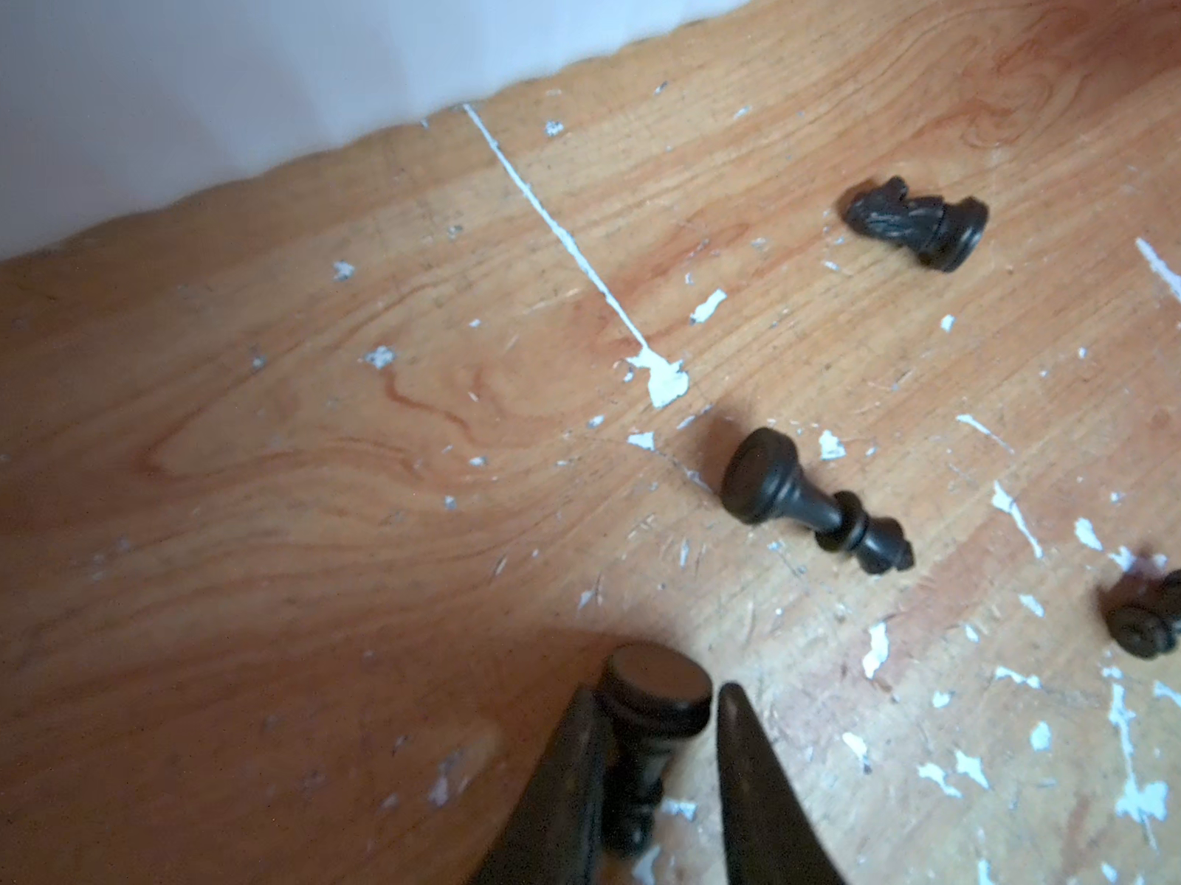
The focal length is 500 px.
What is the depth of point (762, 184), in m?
0.127
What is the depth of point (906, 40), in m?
0.148
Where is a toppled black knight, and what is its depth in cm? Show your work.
Pixel: (913, 220)
Edges: (841, 202), (979, 241)
Size in pixels = √((979 - 841)² + (241 - 202)²) = 143 px
True size ≈ 3.5 cm
Distance from the camera = focal length × true size / size in pixels = 500 × 3.5 / 143 = 12.2 cm
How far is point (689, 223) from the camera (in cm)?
12.0
